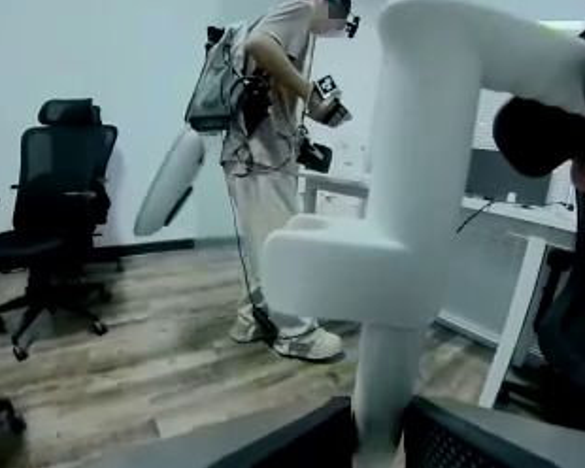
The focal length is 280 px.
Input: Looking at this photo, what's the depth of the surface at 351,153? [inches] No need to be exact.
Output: 86 in.
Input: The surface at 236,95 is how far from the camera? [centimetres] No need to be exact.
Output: 97 cm.
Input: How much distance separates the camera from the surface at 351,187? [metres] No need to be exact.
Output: 1.17 m.
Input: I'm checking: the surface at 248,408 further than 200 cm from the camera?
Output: No.
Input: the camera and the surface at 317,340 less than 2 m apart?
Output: Yes.
